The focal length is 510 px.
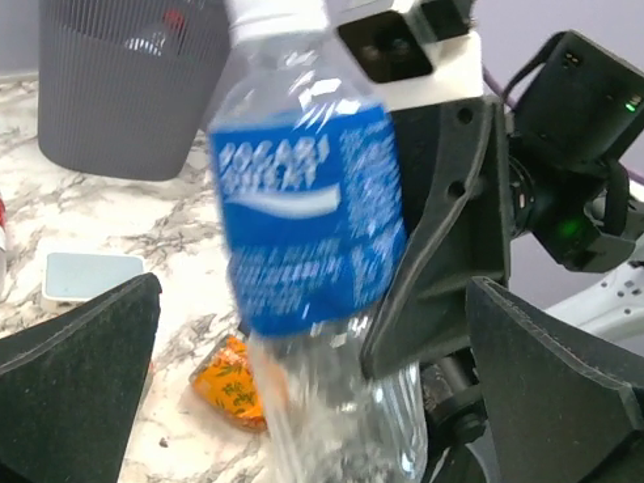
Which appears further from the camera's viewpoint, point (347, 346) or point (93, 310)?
point (347, 346)

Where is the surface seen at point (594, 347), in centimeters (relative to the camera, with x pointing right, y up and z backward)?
(5.0, -1.9, -9.2)

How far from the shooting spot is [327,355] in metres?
0.185

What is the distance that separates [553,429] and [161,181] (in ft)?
2.394

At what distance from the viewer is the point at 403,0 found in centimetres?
22.1

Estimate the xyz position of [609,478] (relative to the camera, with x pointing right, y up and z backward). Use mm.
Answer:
(41, -34, -73)

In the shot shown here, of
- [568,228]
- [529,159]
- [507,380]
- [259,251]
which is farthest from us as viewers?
[568,228]

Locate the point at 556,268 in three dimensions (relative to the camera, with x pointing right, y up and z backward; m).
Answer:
(0.345, -0.040, -0.744)

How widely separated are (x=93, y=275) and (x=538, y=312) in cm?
53.3

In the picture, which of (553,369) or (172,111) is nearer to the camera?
(553,369)

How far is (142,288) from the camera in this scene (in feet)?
0.451

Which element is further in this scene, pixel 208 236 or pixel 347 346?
pixel 208 236

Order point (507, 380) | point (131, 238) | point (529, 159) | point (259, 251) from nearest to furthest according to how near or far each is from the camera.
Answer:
point (507, 380), point (259, 251), point (529, 159), point (131, 238)

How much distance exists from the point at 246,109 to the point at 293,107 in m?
0.017

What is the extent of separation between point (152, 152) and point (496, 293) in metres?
0.658

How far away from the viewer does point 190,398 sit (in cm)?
52.6

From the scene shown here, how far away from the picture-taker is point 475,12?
0.654 metres

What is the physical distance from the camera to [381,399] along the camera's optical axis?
19.1 centimetres

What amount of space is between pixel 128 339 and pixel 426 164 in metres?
0.156

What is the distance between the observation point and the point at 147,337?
142 mm

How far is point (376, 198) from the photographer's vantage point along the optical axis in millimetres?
181

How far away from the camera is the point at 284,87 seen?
174 millimetres

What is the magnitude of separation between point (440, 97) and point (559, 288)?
0.613 metres
